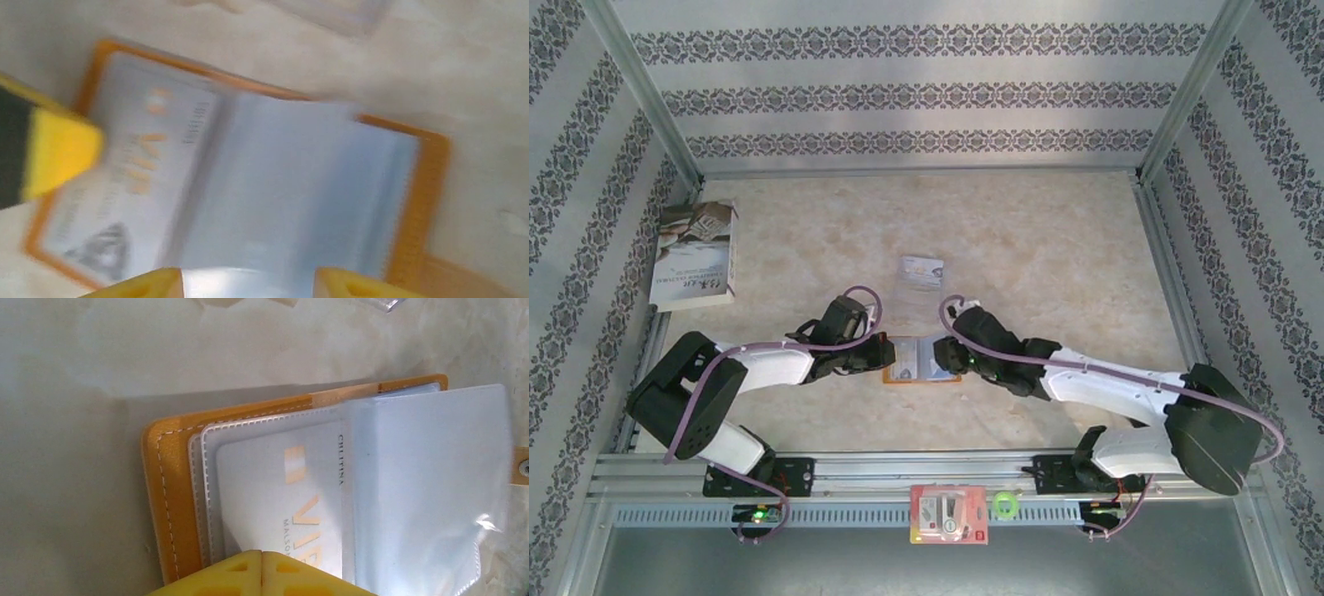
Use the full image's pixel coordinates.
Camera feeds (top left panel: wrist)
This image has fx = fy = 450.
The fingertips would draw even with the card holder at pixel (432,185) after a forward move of 6.3 centimetres.
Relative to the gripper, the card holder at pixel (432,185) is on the right.
